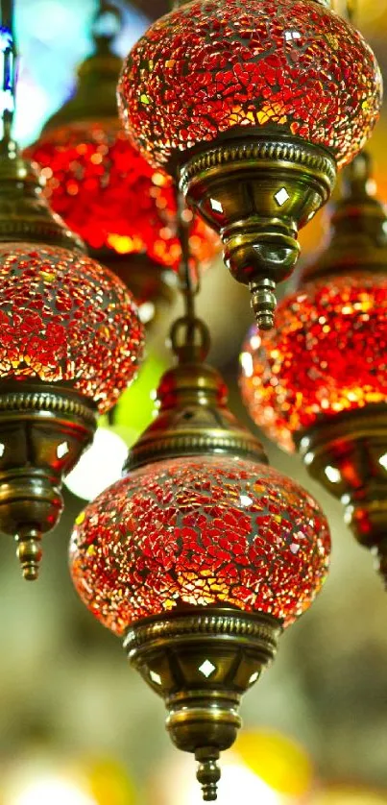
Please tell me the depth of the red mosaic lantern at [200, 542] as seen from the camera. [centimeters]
Approx. 163 centimeters
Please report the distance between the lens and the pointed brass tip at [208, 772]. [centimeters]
Approx. 167 centimeters
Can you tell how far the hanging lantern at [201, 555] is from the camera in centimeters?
Approx. 162 centimeters
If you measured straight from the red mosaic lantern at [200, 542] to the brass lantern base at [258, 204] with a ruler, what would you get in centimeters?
Approx. 22 centimeters
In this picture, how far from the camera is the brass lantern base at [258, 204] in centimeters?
Approx. 154 centimeters
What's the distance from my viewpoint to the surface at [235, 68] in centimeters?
Approx. 151 centimeters
